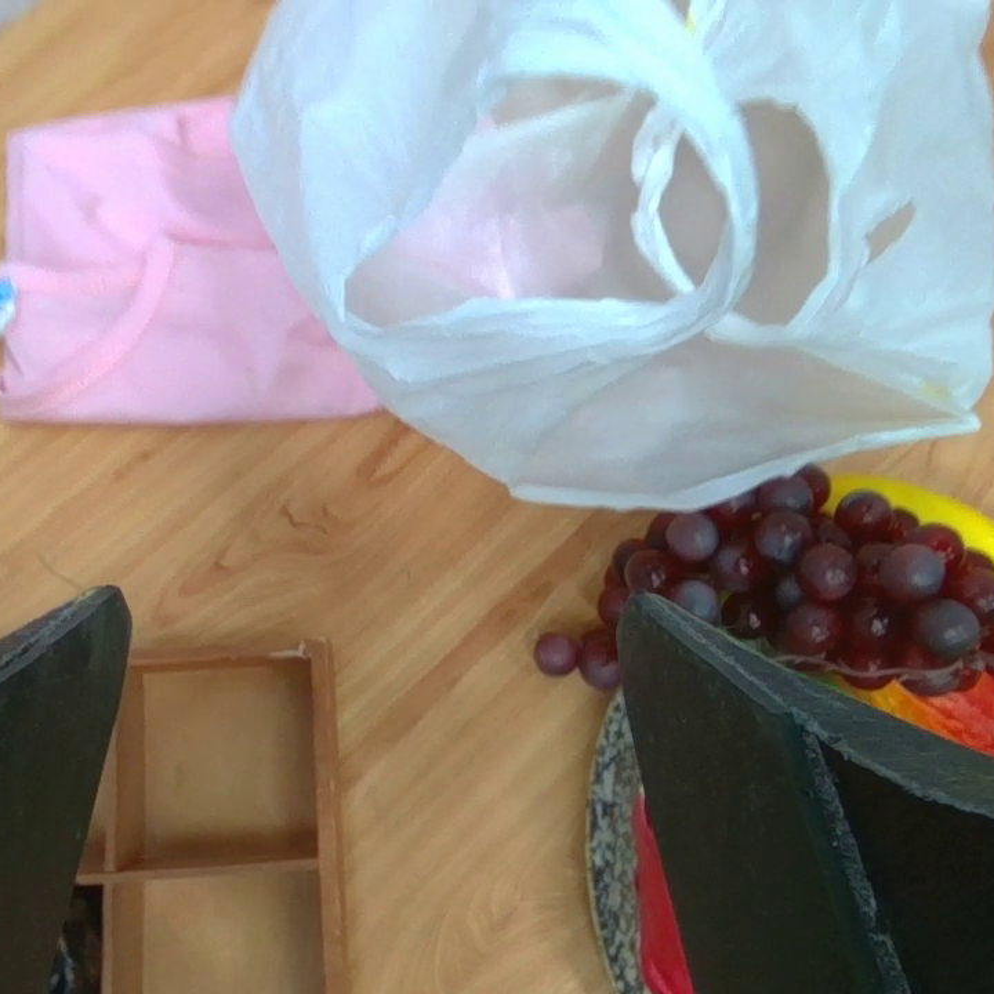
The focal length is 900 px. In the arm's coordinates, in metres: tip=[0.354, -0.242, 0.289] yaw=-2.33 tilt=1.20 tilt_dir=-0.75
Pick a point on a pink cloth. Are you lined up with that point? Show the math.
Pink cloth: at (159, 329)
Going straight down, the gripper lands at: (397, 740)
Offset right in the picture ≈ -0.117 m
Offset up in the picture ≈ 0.193 m
Picture right, in the arm's axes = (cos(yaw), sin(yaw)) = (cos(-2.33), sin(-2.33)) = (-0.688, -0.725)
Picture up, in the arm's axes = (-sin(yaw), cos(yaw)) = (0.725, -0.688)
Move = offset right · picture right + offset up · picture up = -0.117 · (-0.688, -0.725) + 0.193 · (0.725, -0.688) = (0.220, -0.048) m
Goal = tip + move = (0.354, -0.242) + (0.220, -0.048) = (0.574, -0.290) m
Length of the move = √(0.220² + (-0.048)²) = 0.225 m
Lined up (within 0.02 m)? 0.225 ≥ 0.02, so no
